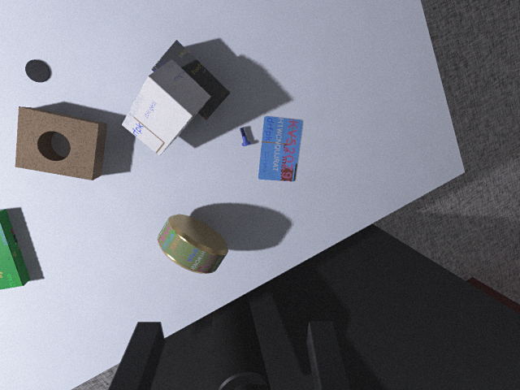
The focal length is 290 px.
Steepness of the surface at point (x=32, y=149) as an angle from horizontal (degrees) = 0
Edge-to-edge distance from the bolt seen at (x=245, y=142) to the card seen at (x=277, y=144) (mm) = 16
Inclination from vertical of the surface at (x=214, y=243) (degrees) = 0
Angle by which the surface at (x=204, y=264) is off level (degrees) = 23
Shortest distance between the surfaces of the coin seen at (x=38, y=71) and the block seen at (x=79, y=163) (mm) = 29
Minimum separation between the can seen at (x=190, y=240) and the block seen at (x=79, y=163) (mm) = 96
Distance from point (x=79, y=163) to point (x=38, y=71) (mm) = 112
